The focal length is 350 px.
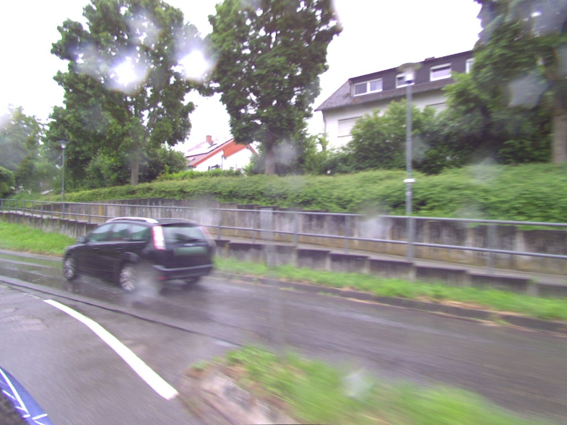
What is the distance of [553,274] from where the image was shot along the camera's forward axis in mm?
7323

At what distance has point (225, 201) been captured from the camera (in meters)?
14.3

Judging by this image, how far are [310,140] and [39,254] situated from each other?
13.8 metres

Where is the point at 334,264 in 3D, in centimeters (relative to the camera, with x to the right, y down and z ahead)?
(119, 116, 812)

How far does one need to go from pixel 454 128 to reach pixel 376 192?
23.1ft

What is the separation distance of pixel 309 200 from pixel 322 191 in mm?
559

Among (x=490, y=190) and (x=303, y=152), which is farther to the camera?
(x=303, y=152)

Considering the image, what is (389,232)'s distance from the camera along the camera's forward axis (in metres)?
9.55

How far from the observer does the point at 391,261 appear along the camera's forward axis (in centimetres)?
842

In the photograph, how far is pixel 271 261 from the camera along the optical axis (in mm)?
9359

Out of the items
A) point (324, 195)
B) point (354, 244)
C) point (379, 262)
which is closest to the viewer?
point (379, 262)

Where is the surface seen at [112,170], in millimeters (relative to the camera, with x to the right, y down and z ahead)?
(-12605, -3025, 26312)

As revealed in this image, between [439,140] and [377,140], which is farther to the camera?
[377,140]

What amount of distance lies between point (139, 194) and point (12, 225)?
1013 centimetres

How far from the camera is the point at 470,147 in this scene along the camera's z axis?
1430 centimetres

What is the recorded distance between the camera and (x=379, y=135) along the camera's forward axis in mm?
16208

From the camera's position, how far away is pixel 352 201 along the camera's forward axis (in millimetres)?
10692

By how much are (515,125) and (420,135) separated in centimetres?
362

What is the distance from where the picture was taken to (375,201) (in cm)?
1032

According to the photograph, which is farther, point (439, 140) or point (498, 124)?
point (439, 140)

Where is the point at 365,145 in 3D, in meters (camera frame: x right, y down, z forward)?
(3.97, -3.14, 17.00)

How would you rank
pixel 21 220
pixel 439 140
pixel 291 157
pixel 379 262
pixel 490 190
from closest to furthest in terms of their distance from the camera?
pixel 379 262 < pixel 490 190 < pixel 439 140 < pixel 291 157 < pixel 21 220

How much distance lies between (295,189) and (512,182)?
20.5 ft
